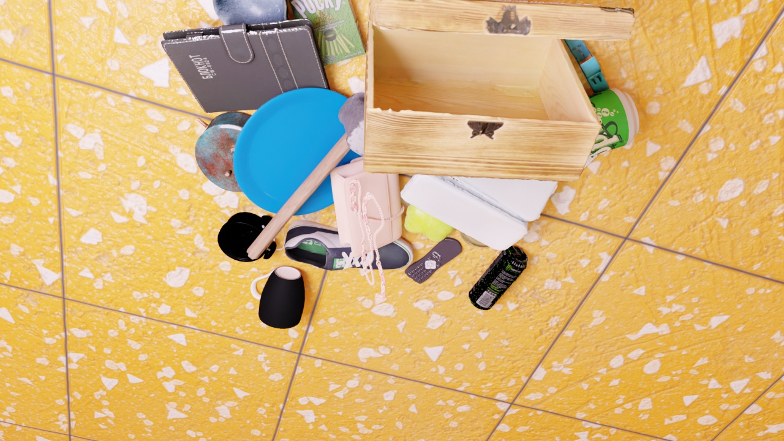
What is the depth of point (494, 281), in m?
1.022
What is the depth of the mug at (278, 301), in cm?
108.1
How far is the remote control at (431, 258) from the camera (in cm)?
105.7
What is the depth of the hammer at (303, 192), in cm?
87.5
